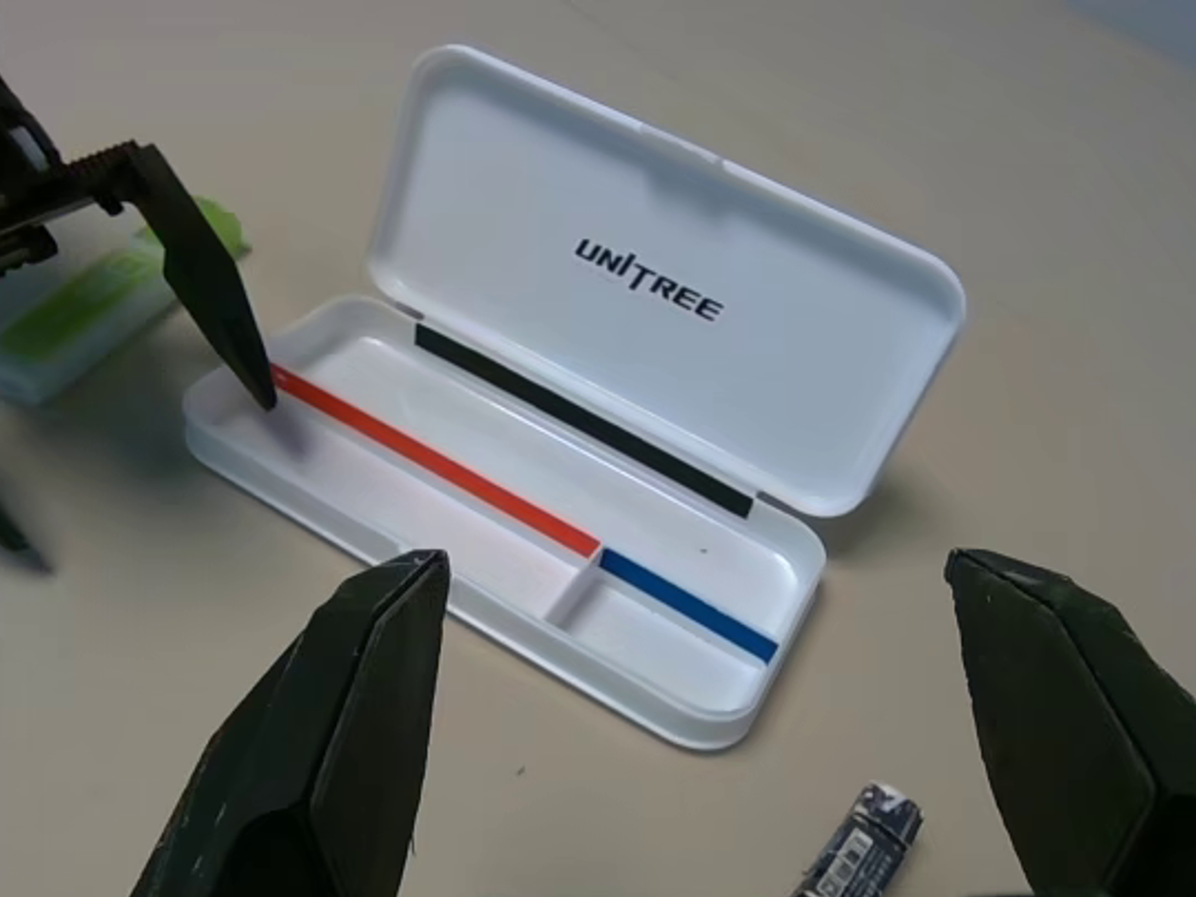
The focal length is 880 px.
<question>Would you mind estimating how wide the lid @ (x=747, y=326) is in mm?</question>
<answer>88</answer>
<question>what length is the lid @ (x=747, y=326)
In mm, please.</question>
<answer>185</answer>
